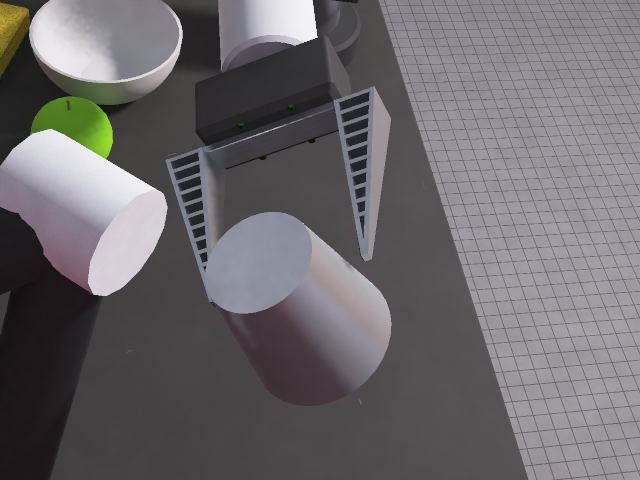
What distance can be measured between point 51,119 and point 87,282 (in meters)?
0.40

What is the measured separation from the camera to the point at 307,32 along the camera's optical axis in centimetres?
63.6

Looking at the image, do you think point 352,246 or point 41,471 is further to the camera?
point 352,246

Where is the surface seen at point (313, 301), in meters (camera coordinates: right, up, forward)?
(-0.003, -0.031, 0.497)

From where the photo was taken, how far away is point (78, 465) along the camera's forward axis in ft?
2.26

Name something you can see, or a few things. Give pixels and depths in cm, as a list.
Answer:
- cup (297, 309): 49.4 cm

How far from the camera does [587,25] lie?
2435 mm

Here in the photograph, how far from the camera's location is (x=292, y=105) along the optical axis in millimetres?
594

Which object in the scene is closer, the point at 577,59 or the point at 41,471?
the point at 41,471

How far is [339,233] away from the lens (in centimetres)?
84.7

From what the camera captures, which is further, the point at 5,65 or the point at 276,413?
the point at 5,65

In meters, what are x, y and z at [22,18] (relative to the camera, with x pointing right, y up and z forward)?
(-0.281, 0.210, 0.933)

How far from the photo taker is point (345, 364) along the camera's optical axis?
1.736 feet

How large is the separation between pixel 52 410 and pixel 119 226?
0.404ft

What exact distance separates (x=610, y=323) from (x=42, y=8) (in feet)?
4.29

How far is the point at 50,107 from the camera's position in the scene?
819 mm

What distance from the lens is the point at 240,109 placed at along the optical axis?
1.984ft

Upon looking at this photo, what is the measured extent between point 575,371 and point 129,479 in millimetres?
1254
